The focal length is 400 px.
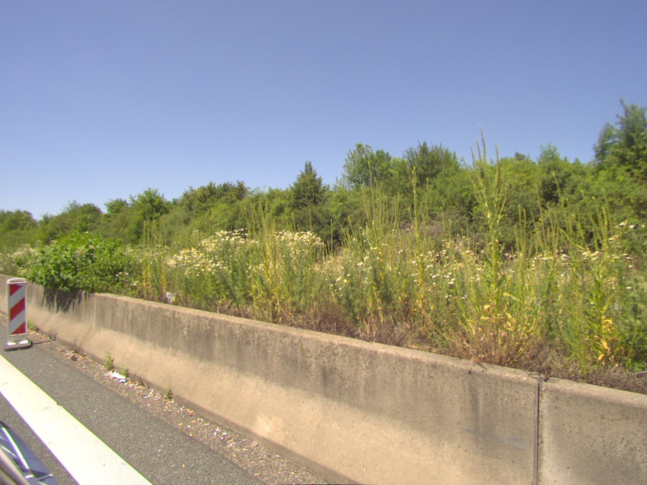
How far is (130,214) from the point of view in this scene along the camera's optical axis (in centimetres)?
6506

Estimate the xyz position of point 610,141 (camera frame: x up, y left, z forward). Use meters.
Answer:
(6.49, -18.95, 26.23)

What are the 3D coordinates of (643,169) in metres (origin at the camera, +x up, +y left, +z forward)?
(4.02, -18.26, 22.65)

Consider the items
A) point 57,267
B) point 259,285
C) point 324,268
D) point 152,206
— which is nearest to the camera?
point 324,268

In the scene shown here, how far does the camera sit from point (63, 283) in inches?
262

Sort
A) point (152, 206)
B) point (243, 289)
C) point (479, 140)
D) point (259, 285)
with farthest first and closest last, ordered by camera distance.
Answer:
1. point (152, 206)
2. point (243, 289)
3. point (259, 285)
4. point (479, 140)

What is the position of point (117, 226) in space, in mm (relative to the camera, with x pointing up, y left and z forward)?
(2679, 34828, 68862)

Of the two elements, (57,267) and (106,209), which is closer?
(57,267)

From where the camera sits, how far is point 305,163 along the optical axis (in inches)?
1722

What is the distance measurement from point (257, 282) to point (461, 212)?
25.8 metres

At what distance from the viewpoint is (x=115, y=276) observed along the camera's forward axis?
21.3ft

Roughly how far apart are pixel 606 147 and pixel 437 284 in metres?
29.2

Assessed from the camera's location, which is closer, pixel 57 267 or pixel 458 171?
pixel 57 267

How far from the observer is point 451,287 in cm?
325

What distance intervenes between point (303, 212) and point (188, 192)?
1139 inches

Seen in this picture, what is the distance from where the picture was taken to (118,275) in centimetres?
653

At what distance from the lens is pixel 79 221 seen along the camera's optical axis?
75185 millimetres

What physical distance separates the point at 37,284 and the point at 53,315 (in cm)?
120

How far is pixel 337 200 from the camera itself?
3500cm

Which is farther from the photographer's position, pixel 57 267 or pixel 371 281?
pixel 57 267

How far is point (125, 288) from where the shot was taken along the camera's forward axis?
20.8ft

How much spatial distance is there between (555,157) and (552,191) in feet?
22.5

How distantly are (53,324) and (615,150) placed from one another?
27928 millimetres
